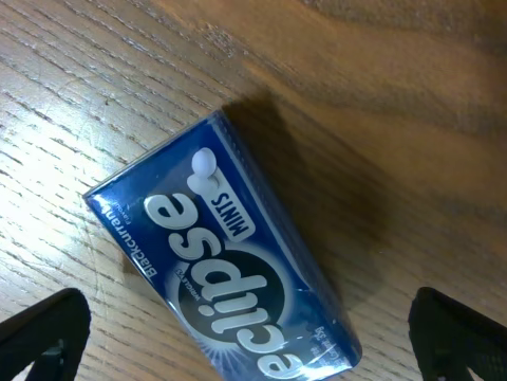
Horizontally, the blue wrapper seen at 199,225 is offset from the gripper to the left.
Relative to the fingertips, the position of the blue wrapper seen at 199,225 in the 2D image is higher.
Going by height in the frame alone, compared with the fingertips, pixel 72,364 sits lower.
